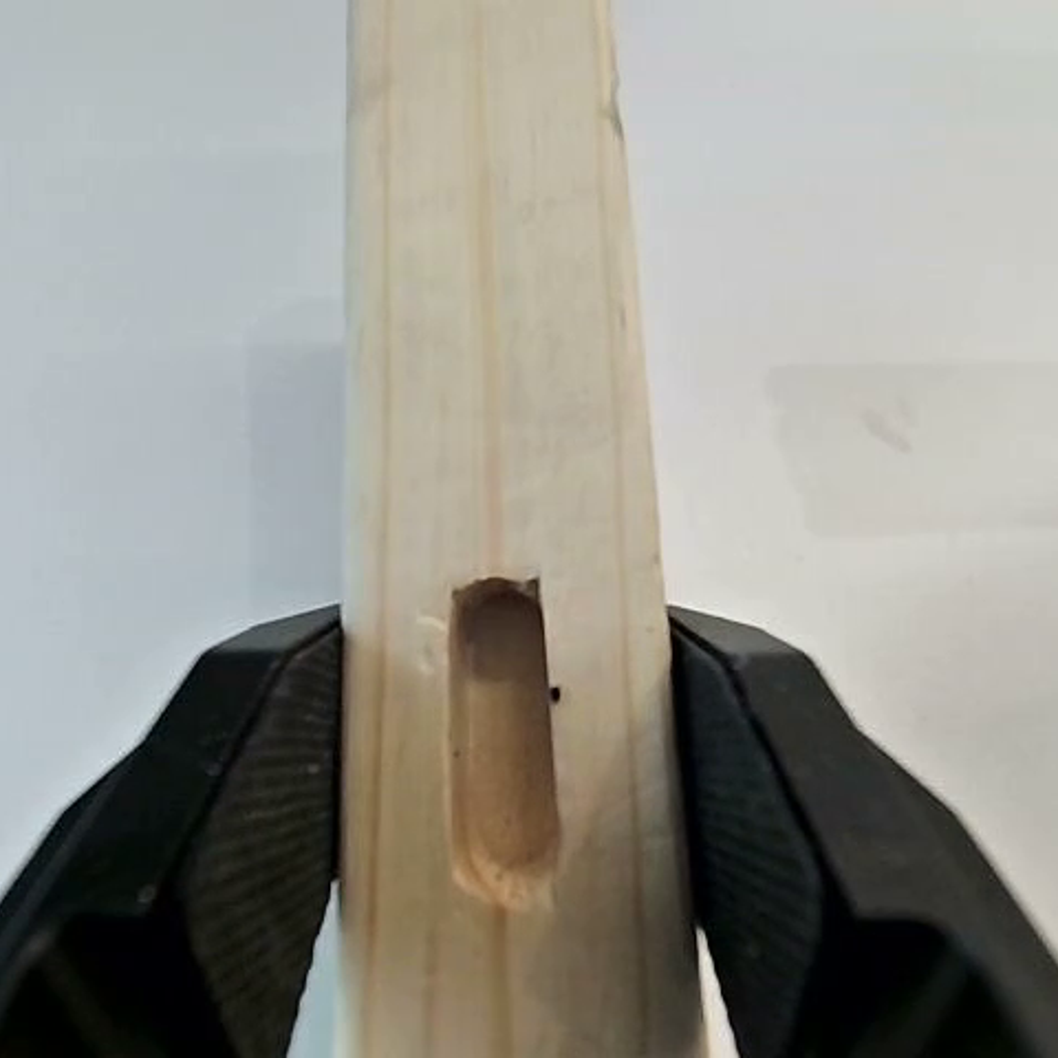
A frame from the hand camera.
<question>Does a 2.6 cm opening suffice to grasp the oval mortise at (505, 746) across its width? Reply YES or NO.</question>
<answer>YES.</answer>
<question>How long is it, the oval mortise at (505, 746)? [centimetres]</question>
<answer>4 cm.</answer>
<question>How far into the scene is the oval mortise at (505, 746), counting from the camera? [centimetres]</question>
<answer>8 cm.</answer>
